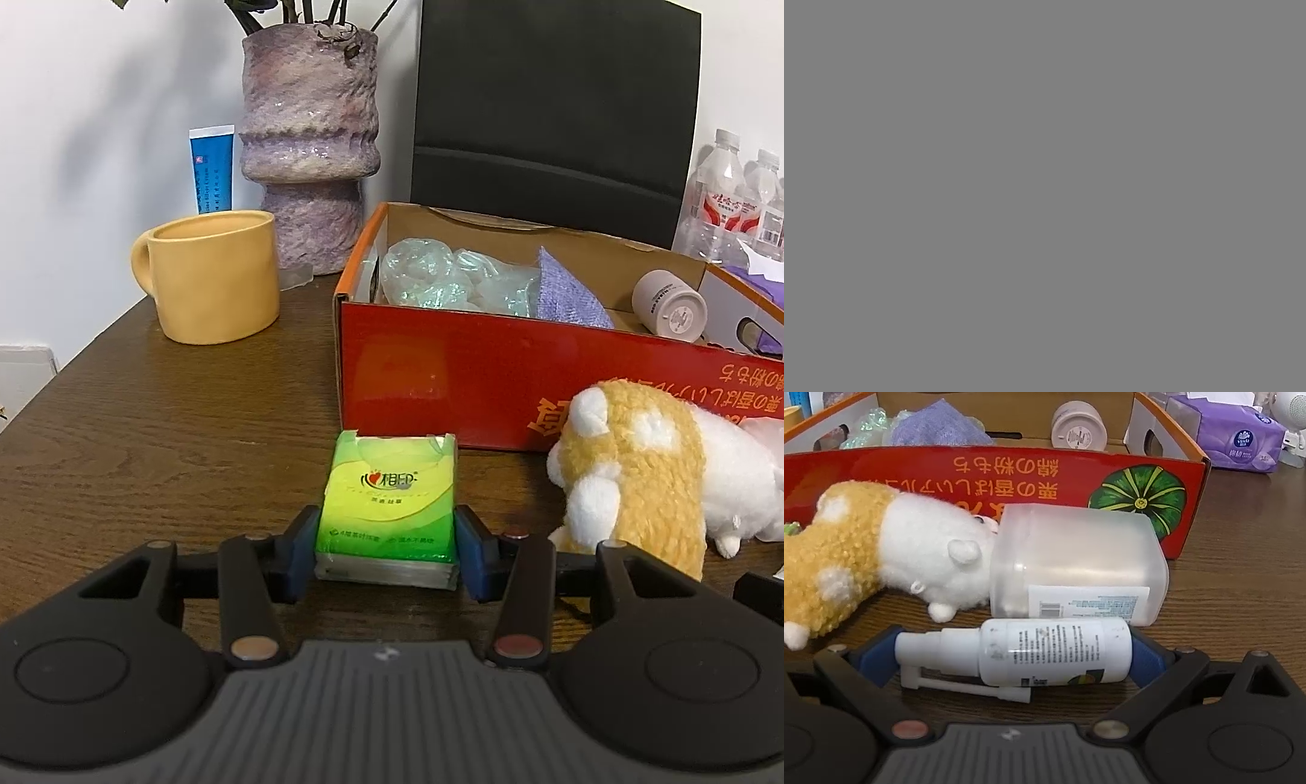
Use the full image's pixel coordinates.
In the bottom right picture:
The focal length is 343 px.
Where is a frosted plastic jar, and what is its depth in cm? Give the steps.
Location: (1076, 566)
Edges: (991, 559), (1168, 570)
Size in pixels = √((1168 − 991)² + (570 − 559)²) = 177 px
Real size ≈ 8.3 cm
Distance from the camera = focal length × real size / size in pixels = 343 × 8.3 / 177 = 16.1 cm
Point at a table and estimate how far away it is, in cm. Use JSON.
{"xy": [1265, 585], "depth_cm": 18.9}
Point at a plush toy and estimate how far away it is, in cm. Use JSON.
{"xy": [874, 558], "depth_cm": 16.8}
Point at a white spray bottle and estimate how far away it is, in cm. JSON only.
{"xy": [1035, 654], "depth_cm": 11.6}
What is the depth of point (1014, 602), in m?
0.160
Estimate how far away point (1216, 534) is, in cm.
23.9
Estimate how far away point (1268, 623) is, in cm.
16.3
